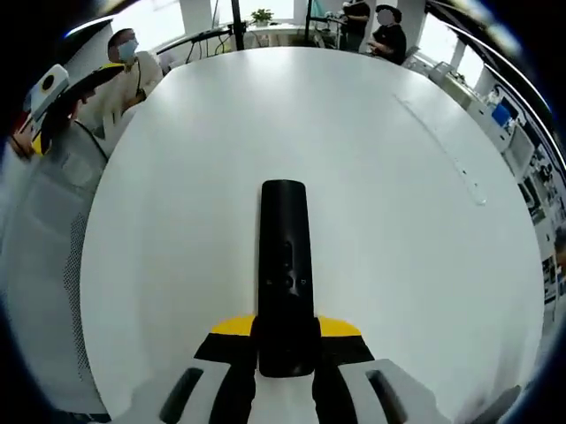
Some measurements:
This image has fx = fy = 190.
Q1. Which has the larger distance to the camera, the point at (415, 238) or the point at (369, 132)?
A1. point at (369, 132)

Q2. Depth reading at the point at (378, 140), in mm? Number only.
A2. 208

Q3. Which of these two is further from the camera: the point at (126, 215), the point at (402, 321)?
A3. point at (126, 215)

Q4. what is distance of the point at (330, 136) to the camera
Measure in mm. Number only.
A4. 205

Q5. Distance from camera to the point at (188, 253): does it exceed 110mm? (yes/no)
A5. Yes.

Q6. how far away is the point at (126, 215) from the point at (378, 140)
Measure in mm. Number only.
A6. 332

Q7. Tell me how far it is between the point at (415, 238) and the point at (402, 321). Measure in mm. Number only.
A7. 81

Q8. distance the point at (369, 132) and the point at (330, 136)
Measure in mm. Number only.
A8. 64

